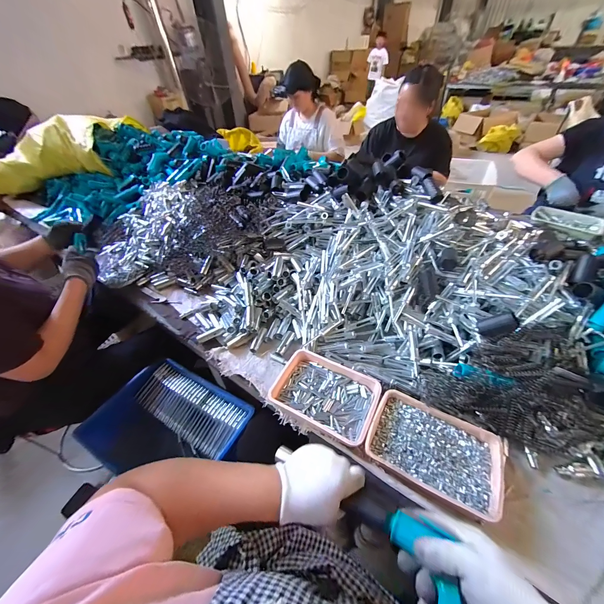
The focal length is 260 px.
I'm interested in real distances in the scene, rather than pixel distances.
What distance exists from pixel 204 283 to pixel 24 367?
1.464 ft

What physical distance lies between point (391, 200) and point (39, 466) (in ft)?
5.37

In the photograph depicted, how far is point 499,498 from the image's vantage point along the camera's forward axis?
1.275 feet

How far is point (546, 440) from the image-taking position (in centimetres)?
45.6

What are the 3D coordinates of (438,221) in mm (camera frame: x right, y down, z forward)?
(346, -206, 660)

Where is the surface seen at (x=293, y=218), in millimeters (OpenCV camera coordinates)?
(-23, -243, 756)

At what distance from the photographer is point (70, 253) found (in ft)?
2.44

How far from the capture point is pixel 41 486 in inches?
42.53

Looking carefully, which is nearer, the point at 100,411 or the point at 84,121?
the point at 100,411

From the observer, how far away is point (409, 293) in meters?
0.60

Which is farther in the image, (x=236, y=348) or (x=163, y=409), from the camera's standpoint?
(x=163, y=409)

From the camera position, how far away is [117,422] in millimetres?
781

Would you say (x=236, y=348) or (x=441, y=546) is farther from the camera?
(x=236, y=348)

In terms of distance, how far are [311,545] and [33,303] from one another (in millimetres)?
919

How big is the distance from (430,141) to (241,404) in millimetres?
1640

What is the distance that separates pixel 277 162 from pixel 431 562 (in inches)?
45.02

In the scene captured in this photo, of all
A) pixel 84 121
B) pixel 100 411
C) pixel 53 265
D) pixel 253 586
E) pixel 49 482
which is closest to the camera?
pixel 253 586

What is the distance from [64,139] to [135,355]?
103.4 cm

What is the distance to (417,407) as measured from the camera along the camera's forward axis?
499 millimetres

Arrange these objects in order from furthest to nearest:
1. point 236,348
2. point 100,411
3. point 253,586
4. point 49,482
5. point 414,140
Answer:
point 414,140 → point 49,482 → point 100,411 → point 236,348 → point 253,586

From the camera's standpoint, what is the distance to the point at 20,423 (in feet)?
2.49

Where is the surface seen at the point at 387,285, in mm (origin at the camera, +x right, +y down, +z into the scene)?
(205, -40, 624)

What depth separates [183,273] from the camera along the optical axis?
83.0 centimetres
